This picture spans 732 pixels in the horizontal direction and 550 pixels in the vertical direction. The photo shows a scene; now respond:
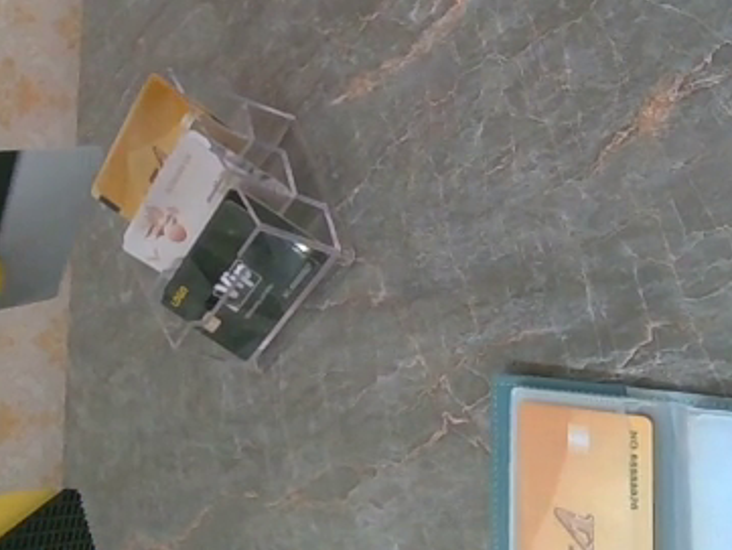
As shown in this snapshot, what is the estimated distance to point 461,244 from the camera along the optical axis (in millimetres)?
326

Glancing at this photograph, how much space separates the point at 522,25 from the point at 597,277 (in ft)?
0.344

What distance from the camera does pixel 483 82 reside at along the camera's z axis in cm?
31.7

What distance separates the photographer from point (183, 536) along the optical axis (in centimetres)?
51.5

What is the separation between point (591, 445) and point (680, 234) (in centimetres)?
7.6

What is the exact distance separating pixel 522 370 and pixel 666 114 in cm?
11.0

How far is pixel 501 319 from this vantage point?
0.308m

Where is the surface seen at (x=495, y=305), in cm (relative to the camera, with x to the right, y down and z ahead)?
(5.2, 1.2, 31.1)

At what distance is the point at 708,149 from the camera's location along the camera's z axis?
0.784ft

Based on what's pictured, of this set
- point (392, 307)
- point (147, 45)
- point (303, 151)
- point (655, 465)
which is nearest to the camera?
point (655, 465)

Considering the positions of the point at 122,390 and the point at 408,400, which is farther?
the point at 122,390

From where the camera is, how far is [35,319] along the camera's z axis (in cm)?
72.5

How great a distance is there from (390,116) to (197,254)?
4.72 inches

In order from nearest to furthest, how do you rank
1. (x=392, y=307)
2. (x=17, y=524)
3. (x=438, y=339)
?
1. (x=17, y=524)
2. (x=438, y=339)
3. (x=392, y=307)

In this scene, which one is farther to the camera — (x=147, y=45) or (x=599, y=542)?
(x=147, y=45)

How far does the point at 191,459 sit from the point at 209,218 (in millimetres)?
181

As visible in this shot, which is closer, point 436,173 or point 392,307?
point 436,173

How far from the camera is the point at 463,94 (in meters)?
0.326

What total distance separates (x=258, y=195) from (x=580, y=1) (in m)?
0.177

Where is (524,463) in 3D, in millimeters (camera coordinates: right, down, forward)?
(57, 68, 285)

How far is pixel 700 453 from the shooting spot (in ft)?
0.763

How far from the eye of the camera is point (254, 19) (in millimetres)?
461

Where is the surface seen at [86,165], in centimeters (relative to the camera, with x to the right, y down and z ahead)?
(-11.9, -4.7, 35.6)
